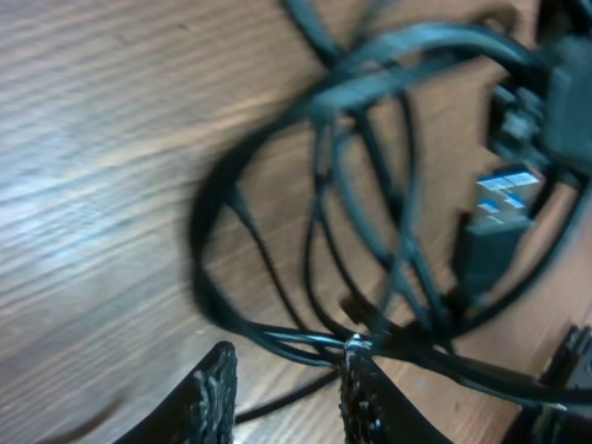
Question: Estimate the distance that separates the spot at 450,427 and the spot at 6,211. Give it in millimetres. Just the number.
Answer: 357

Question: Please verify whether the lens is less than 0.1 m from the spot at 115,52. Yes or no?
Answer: No

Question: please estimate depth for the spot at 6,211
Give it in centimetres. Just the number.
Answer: 19.6

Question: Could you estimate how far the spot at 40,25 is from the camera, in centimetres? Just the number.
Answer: 21.7

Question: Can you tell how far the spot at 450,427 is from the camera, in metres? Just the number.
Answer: 0.338

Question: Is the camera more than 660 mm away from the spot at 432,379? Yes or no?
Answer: No

